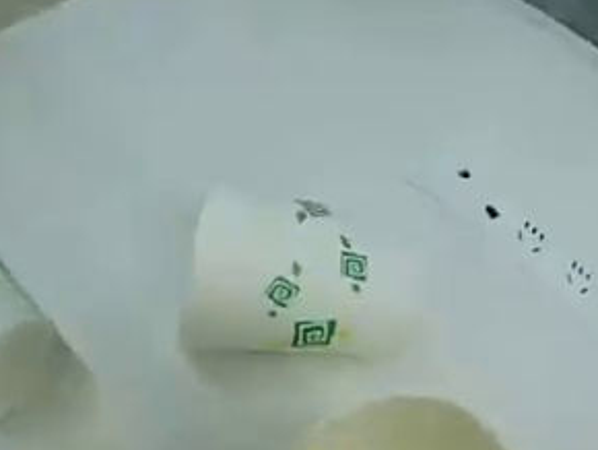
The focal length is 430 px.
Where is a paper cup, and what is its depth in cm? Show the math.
Location: (287, 277)
Edges: (297, 352), (312, 200)
Size in the image = √((312 - 297)² + (352 - 200)²) = 153 px
True size ≈ 5.8 cm
Distance from the camera = focal length · true size / size in the image = 430 · 5.8 / 153 = 16.3 cm
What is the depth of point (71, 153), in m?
0.261
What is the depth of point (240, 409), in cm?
18.1
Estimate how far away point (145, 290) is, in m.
0.209
